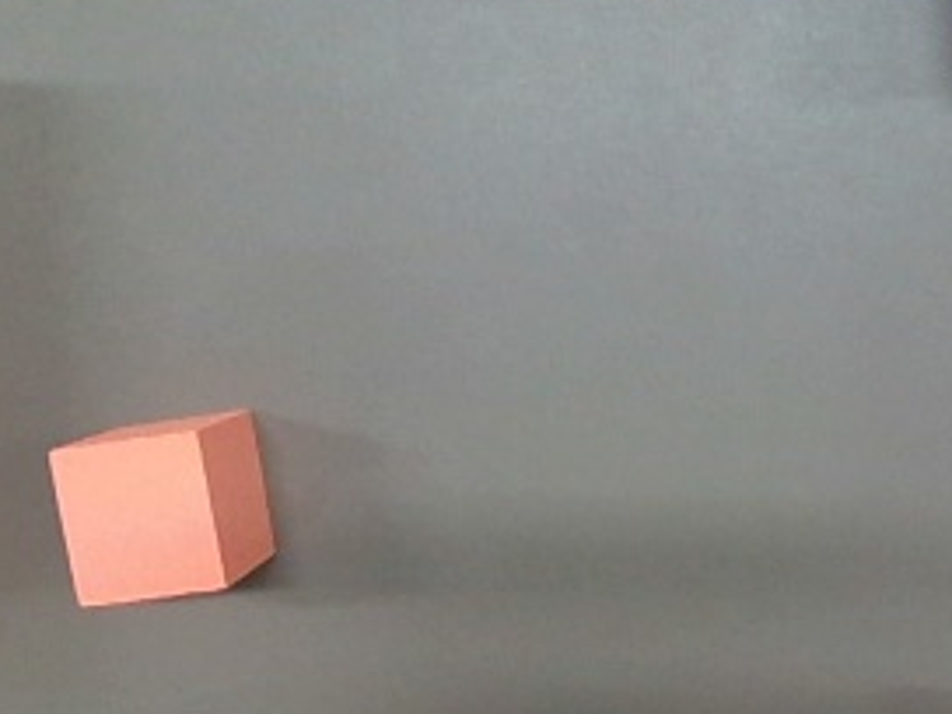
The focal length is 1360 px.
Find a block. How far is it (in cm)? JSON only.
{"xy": [166, 519], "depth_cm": 51.1}
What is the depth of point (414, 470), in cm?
56.4
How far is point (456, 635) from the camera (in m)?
0.575
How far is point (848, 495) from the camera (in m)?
0.554
